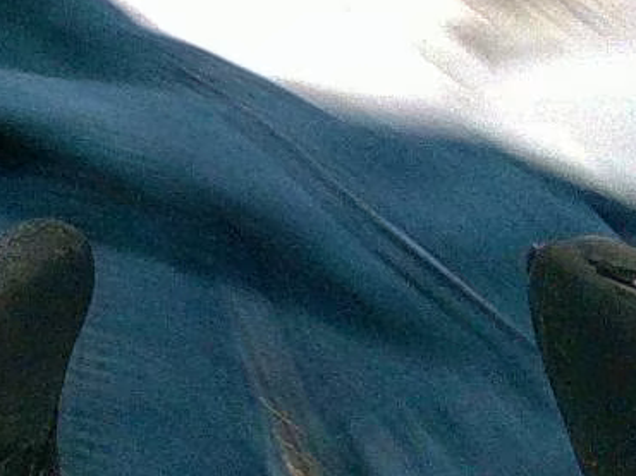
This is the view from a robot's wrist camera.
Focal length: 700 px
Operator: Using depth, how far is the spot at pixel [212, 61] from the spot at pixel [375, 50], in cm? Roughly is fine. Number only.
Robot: 8
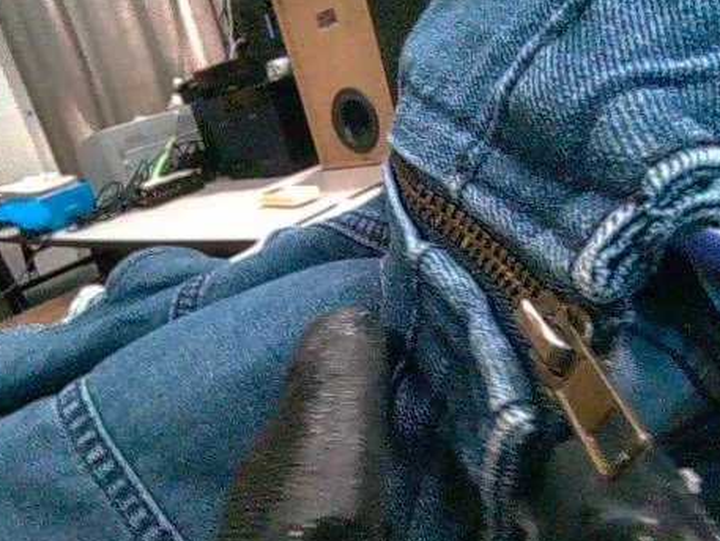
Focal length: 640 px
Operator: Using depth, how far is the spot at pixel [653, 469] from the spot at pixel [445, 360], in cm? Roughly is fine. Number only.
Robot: 3
